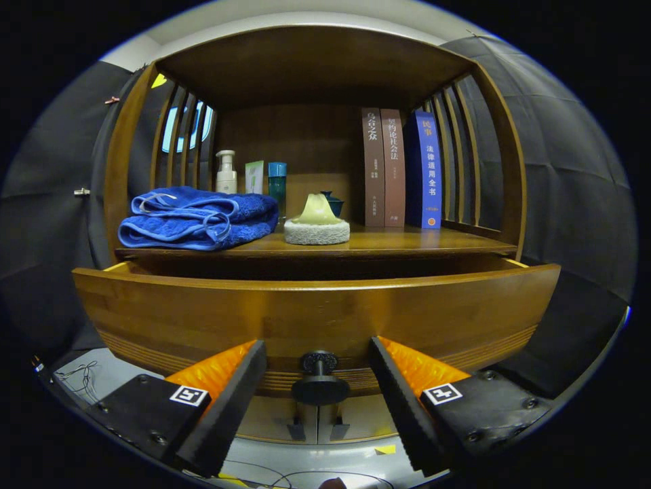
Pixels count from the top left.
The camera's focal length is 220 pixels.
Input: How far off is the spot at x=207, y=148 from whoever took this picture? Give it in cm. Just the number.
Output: 46.4
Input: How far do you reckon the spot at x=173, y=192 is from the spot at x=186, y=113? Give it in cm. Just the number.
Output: 26.7
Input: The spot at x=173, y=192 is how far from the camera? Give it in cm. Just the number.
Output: 26.1
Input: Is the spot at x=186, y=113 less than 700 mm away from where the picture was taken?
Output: yes
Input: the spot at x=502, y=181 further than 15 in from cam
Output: yes
